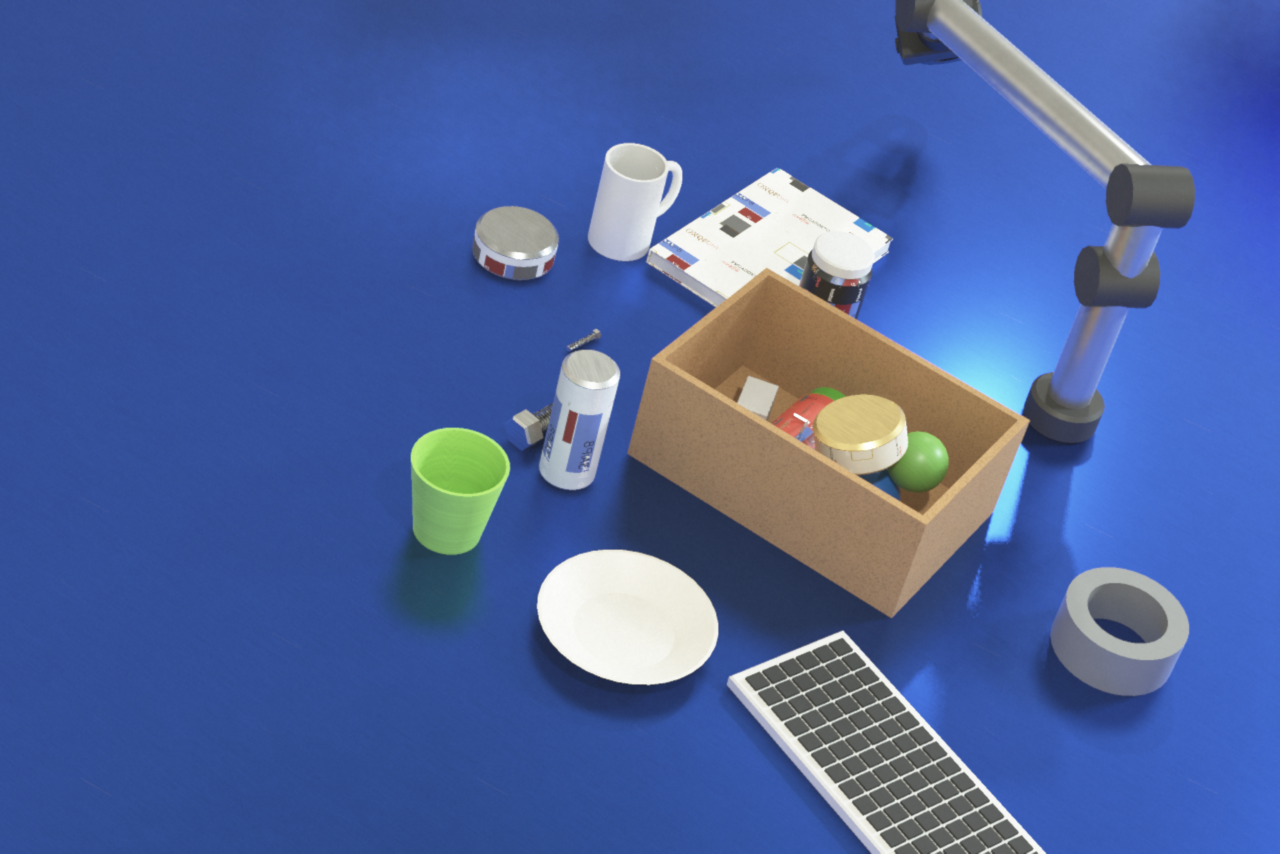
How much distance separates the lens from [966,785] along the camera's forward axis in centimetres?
216.3

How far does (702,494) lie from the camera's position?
7.829 ft

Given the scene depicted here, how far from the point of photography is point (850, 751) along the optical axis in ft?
7.106

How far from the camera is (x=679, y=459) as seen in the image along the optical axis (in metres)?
2.382

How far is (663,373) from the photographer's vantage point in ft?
7.679

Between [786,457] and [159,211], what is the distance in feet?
2.320

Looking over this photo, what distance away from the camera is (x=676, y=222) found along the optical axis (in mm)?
2706

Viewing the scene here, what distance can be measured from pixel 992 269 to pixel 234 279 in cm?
82.1

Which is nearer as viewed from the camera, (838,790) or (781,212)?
(838,790)

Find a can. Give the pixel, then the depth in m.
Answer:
[861, 433], 2.306 m

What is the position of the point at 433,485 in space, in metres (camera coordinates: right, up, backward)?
(-0.179, -0.051, -2.210)

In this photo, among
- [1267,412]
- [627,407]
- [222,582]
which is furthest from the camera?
[1267,412]

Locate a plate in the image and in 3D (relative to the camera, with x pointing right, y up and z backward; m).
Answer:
[627,617], at (-0.011, -0.169, -2.251)

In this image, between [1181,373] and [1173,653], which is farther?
[1181,373]

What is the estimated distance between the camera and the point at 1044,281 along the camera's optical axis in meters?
2.756

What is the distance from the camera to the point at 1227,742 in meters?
2.286

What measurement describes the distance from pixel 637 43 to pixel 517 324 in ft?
1.822

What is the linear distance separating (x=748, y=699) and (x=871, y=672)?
0.121 meters

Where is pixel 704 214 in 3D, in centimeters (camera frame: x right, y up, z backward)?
(6.8, 22.5, -269.8)
